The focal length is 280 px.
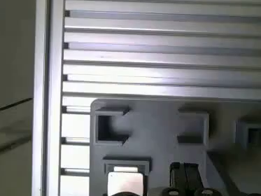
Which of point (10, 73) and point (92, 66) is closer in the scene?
point (92, 66)

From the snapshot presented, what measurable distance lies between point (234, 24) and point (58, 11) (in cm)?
21.9

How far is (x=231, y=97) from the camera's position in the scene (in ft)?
1.081

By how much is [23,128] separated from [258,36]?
112.3 cm

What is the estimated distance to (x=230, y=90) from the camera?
0.329 metres

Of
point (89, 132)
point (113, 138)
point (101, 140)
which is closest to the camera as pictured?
point (101, 140)

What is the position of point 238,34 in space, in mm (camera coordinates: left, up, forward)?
(-132, 78, 324)

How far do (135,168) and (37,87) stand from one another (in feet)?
0.523

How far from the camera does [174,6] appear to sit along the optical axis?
333 mm

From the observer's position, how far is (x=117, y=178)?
334 mm

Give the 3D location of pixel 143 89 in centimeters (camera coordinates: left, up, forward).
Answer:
(-1.6, 1.1, 34.5)

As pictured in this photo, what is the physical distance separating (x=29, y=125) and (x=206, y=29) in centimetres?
106.3

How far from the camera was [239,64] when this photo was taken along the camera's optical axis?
326 millimetres

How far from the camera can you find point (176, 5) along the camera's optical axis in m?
0.332

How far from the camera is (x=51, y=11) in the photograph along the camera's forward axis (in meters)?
0.358

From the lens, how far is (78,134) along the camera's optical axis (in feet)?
1.182

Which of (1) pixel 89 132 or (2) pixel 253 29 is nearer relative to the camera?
(2) pixel 253 29
